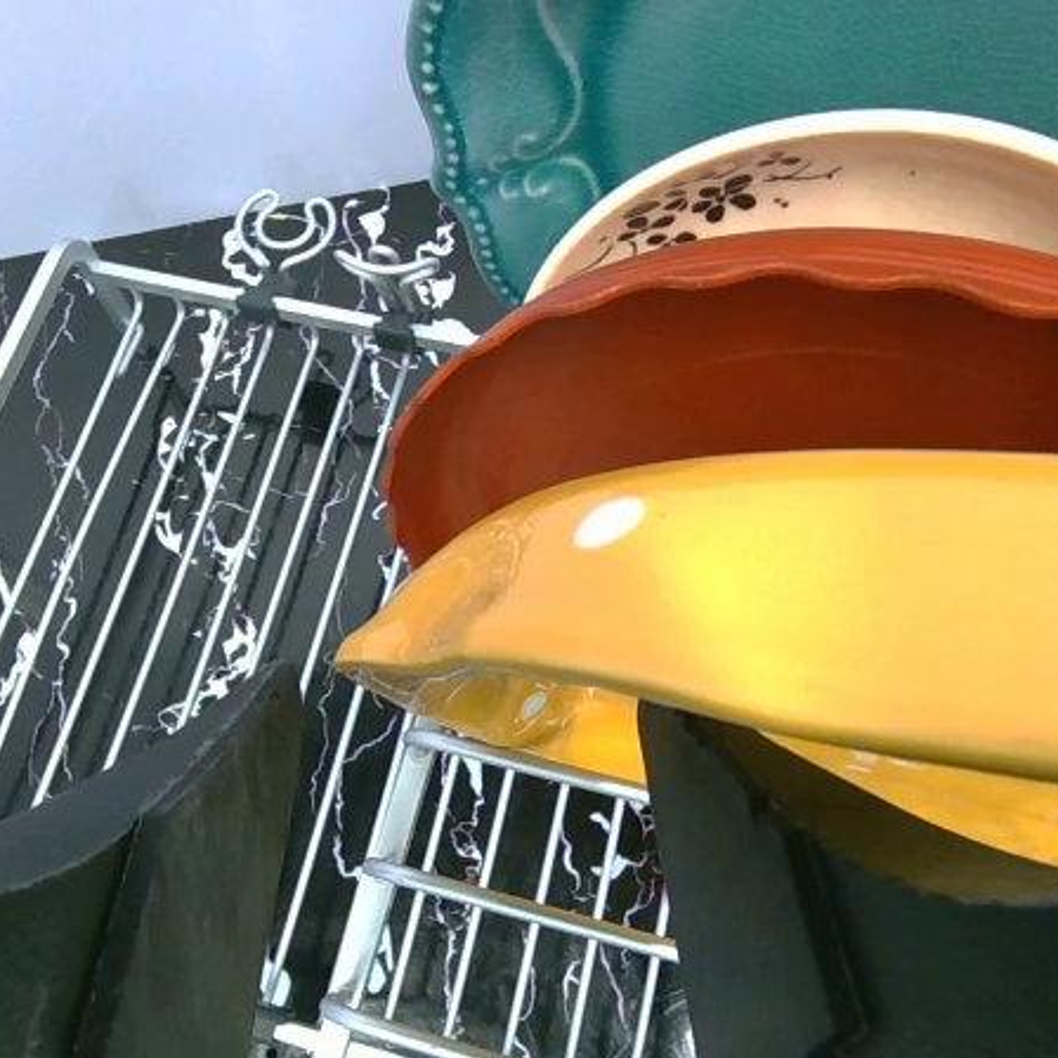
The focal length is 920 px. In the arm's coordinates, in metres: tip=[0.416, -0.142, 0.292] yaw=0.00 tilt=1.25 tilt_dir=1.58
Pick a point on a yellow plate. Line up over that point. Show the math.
Yellow plate: pixel (1014, 624)
Going straight down, the gripper lands at: (477, 694)
Gap right in the image ≈ 0.045 m
Gap up in the image ≈ -0.015 m, ignoring height (the point only appears above the landing spot because of the viewpoint)
Image right, in the arm's axes = (cos(yaw), sin(yaw)) = (cos(0.00), sin(0.00)) = (1.000, 0.000)
Image up, in the arm's axes = (-sin(yaw), cos(yaw)) = (0.000, 1.000)
Move = gap right × image right + gap up × image up = 0.045 × (1.000, 0.000) + (-0.015) × (0.000, 1.000) = (0.045, -0.015) m
New position = tip + move = (0.416, -0.142) + (0.045, -0.015) = (0.461, -0.157) m
Distance to move = √(0.045² + (-0.015)²) = 0.047 m
Lined up before the move (within 0.02 m)? 0.047 ≥ 0.02, so no
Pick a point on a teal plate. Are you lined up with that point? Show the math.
Teal plate: pixel (551, 100)
Going straight down, the gripper lands at: (477, 694)
Gap right in the image ≈ 0.014 m
Gap up in the image ≈ 0.127 m
Image right, in the arm's axes = (cos(yaw), sin(yaw)) = (cos(0.00), sin(0.00)) = (1.000, 0.000)
Image up, in the arm's axes = (-sin(yaw), cos(yaw)) = (0.000, 1.000)
Move = gap right × image right + gap up × image up = 0.014 × (1.000, 0.000) + 0.127 × (0.000, 1.000) = (0.014, 0.127) m
New position = tip + move = (0.416, -0.142) + (0.014, 0.127) = (0.430, -0.015) m
Distance to move = √(0.014² + 0.127²) = 0.128 m
Lined up (within 0.02 m)? 0.128 ≥ 0.02, so no
